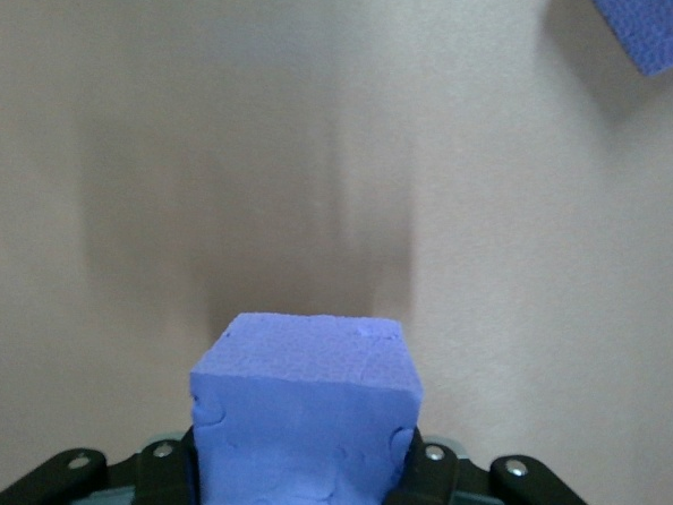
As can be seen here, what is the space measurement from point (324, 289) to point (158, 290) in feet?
0.25

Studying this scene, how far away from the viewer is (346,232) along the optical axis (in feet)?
0.63

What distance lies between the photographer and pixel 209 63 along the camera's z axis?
0.616 feet

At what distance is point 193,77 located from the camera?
18.9 centimetres

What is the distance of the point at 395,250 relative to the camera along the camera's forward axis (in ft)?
0.63

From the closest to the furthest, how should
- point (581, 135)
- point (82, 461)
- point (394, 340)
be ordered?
point (82, 461), point (394, 340), point (581, 135)

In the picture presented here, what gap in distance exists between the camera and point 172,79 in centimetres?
18.9

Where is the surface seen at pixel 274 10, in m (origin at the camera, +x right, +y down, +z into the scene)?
(-0.026, -0.101, 0.184)

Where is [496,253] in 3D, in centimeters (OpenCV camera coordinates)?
(6.9, 0.0, 19.0)

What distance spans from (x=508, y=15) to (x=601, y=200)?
0.09m

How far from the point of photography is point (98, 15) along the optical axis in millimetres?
188

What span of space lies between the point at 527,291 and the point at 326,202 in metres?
0.10

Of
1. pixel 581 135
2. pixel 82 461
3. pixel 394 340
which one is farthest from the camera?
pixel 581 135

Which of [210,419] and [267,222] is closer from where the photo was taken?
[210,419]

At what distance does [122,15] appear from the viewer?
0.19m

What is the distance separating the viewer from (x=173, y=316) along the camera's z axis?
201 millimetres

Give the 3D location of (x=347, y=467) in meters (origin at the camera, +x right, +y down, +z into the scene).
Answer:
(0.003, 0.055, 0.110)

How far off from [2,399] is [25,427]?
0.69 inches

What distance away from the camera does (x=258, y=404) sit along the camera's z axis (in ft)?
0.35

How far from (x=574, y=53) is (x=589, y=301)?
10.4 cm

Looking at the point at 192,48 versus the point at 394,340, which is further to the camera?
the point at 192,48

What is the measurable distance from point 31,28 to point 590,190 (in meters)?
0.25

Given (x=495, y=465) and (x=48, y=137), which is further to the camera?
(x=48, y=137)
